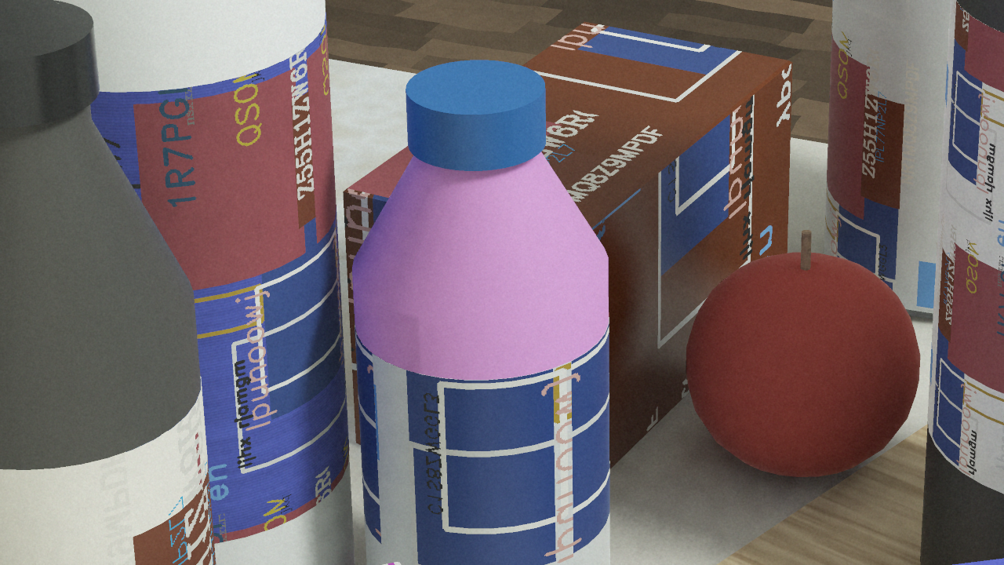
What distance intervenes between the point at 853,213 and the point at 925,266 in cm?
2.6

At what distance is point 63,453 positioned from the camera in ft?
1.682

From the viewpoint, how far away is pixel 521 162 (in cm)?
59.4

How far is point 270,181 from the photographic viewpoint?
593 mm

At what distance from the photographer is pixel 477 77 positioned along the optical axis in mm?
604

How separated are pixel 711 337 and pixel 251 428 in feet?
0.459

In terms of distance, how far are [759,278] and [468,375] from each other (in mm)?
129

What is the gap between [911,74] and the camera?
76.2cm

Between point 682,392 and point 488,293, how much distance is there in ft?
0.568

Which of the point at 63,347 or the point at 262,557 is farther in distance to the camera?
the point at 262,557

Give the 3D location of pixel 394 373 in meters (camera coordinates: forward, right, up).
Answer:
(0.607, -0.023, -0.020)

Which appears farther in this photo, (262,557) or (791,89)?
(791,89)

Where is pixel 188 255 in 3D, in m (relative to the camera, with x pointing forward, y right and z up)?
(0.590, -0.066, 0.006)

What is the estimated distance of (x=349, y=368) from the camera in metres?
0.778

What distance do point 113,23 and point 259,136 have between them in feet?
0.135

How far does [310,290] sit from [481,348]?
0.044 metres

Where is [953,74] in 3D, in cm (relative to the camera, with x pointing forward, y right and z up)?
(61.4, 9.9, 4.6)

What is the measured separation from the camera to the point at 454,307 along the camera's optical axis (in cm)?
59.4

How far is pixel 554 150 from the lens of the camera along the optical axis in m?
0.724

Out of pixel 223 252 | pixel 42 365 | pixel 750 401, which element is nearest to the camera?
pixel 42 365

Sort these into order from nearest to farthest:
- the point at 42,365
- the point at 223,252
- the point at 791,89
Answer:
1. the point at 42,365
2. the point at 223,252
3. the point at 791,89

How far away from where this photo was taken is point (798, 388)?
688 millimetres
